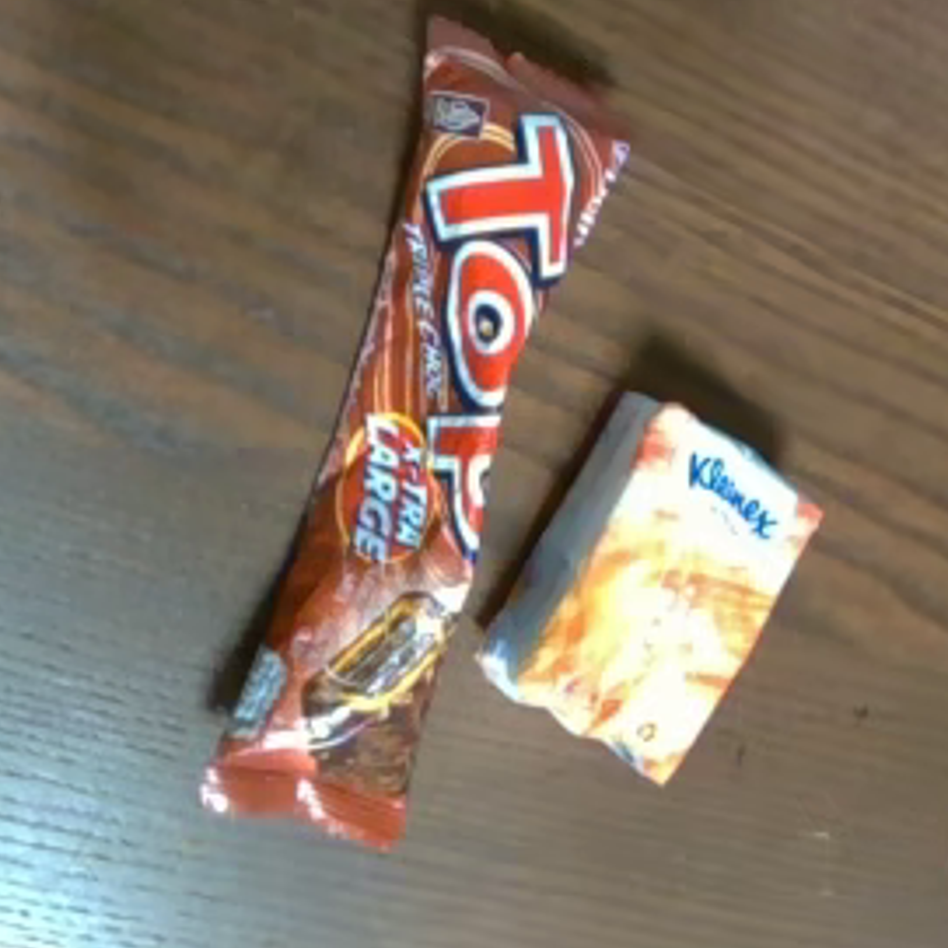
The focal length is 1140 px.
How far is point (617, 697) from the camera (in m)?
0.247
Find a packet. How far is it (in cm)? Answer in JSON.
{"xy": [519, 159], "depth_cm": 22.3}
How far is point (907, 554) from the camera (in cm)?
30.6
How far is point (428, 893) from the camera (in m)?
0.279
